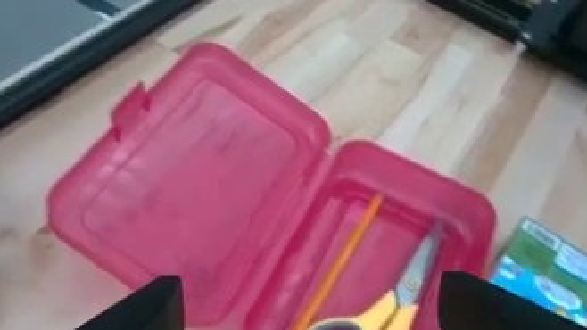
Query: If the image were displayed upside down on a monitor, which of the orange pencil at 379,200 or the yellow-handled scissors at 379,329 would a viewer see further up the screen? Answer in JSON.
Result: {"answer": "the yellow-handled scissors"}
Query: With the camera's rightward direction counted as positive, is the sideways correction the gripper needs to line up with the yellow-handled scissors at 379,329 positive or negative? Answer in JSON.
Result: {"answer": "positive"}
Query: To line up the gripper with the orange pencil at 379,200, which way, left or right, should the orange pencil at 379,200 be moved in the camera's view? Answer in JSON.
Result: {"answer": "left"}
